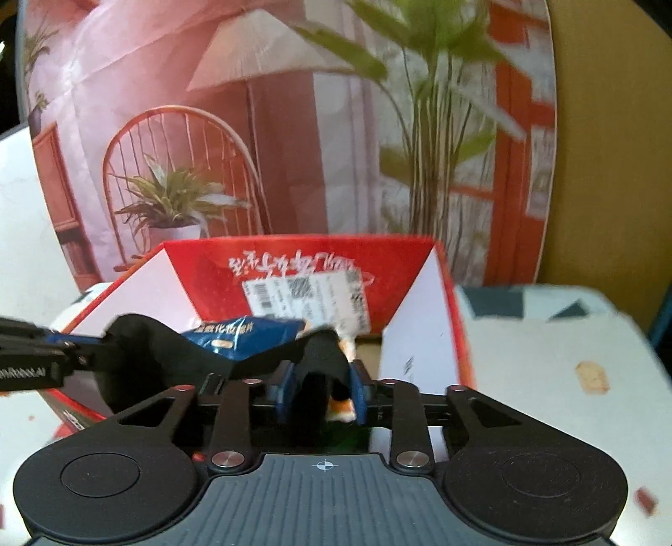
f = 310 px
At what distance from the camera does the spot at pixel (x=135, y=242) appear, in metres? 0.645 m
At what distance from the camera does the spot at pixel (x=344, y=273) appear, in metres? 0.306 m
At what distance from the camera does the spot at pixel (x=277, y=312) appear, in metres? 0.347 m
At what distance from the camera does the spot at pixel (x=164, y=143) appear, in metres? 0.500 m
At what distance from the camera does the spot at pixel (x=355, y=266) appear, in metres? 0.299 m
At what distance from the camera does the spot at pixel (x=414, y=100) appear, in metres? 0.399 m
